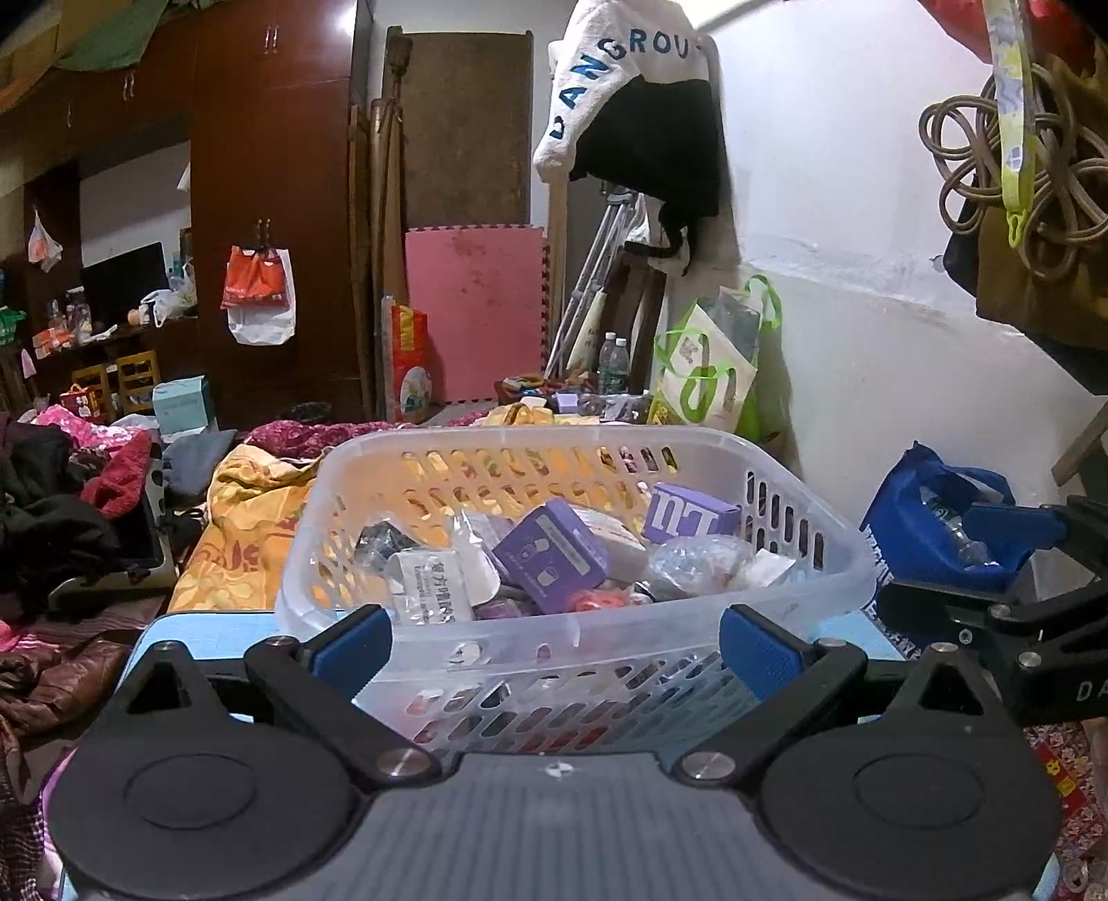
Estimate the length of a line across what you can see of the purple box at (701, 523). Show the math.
True size ≈ 6.2 cm
Edges: (648, 509), (734, 532)
Apparent size = √((734 − 648)² + (532 − 509)²) = 89 px
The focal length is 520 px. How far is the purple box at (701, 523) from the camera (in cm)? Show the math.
Depth = focal length × true size / apparent size = 520 × 6.2 / 89 = 36.2 cm
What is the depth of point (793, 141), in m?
0.81
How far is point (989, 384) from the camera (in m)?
0.52
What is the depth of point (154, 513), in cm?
77.8
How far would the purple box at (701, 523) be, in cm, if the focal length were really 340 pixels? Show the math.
Depth = focal length × true size / apparent size = 340 × 6.2 / 89 = 23.7 cm
